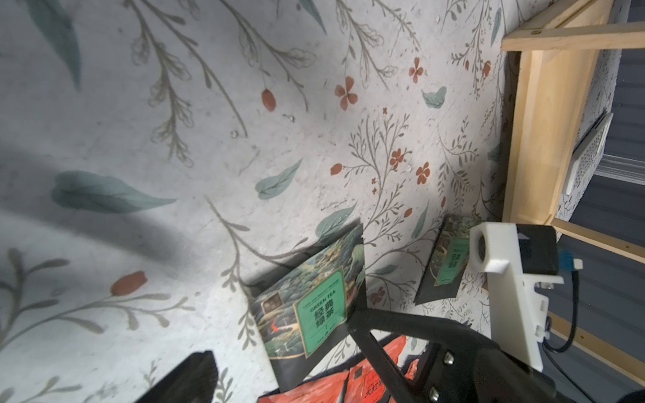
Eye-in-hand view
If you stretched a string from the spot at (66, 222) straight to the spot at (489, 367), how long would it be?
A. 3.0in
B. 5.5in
B
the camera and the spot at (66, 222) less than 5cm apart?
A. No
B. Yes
A
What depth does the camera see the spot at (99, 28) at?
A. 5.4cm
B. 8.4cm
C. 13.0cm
B
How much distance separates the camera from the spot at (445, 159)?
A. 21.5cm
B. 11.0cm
A
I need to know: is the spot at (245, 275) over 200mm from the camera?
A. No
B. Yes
A
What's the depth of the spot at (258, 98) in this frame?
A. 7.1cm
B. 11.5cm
B
